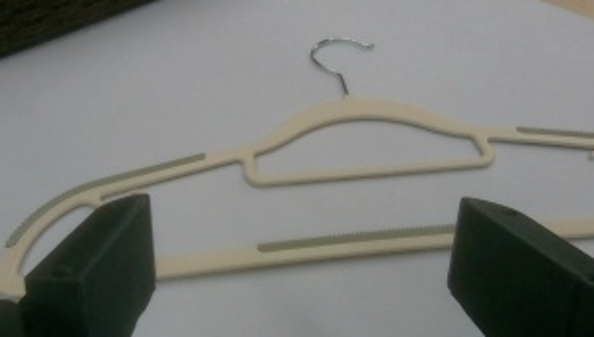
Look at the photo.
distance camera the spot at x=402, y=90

It's roughly 32.4 cm from the lens.

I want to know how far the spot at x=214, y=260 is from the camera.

21.7 cm, roughly.

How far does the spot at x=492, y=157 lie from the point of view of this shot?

It's 27.6 cm away.

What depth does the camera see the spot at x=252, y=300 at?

Its depth is about 20.5 cm.

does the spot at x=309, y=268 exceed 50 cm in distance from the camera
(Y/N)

N

